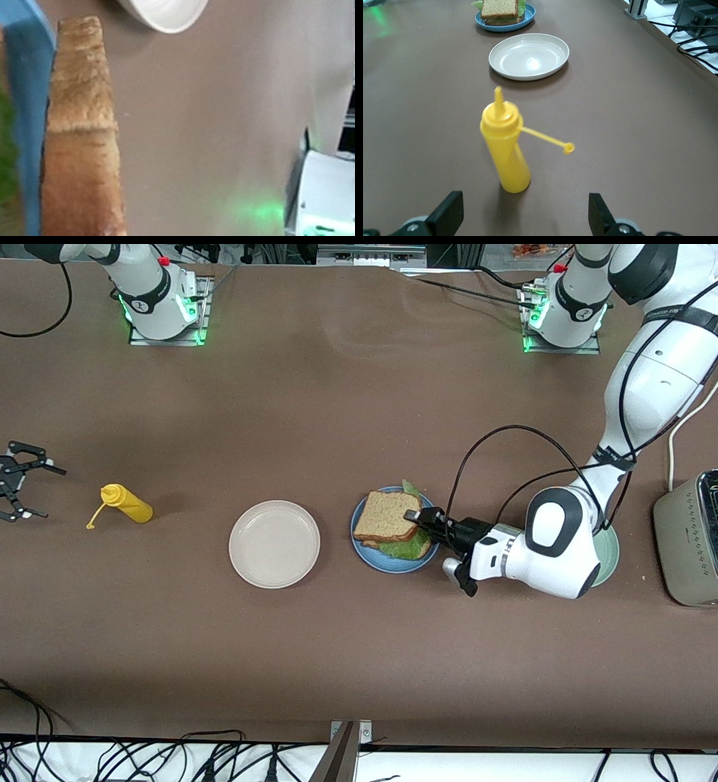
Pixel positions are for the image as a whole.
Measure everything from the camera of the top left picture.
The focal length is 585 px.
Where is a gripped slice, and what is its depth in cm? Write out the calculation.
Location: (86, 173)
Endpoints: (41, 231), (125, 229)
Apparent size = sqrt((125 - 41)**2 + (231 - 229)**2) = 84 px
True size ~ 1.8 cm
Depth = focal length * true size / apparent size = 585 * 1.8 / 84 = 12.5 cm
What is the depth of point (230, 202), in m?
0.628
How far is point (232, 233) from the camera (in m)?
0.641
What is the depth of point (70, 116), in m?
0.142
